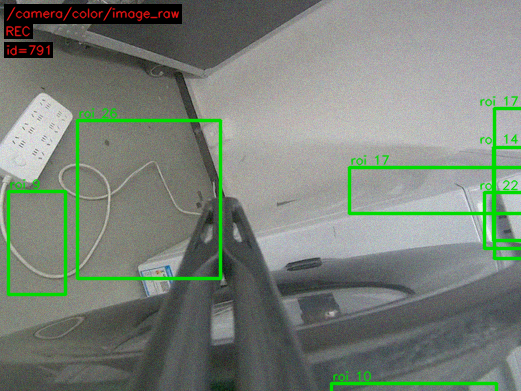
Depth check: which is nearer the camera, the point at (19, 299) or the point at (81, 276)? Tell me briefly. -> I'd say the point at (19, 299).
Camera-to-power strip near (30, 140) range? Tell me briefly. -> That's 57.2cm.
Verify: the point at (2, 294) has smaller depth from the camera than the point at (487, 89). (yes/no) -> yes
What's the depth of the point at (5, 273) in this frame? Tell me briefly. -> Estimated at 47.5cm.
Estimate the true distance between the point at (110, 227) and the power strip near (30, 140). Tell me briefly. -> They're about 28.3cm apart.
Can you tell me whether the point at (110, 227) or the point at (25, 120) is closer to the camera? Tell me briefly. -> I'd say the point at (25, 120).
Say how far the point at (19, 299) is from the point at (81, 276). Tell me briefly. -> The distance is about 13.0cm.
